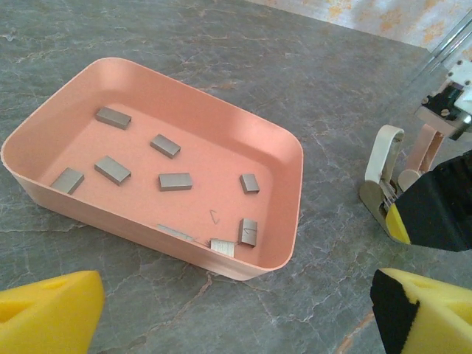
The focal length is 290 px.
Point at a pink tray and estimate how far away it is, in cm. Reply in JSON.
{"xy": [226, 143], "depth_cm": 26.9}
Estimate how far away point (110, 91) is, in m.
0.247
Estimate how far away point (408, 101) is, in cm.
48.5
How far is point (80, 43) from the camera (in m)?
0.295
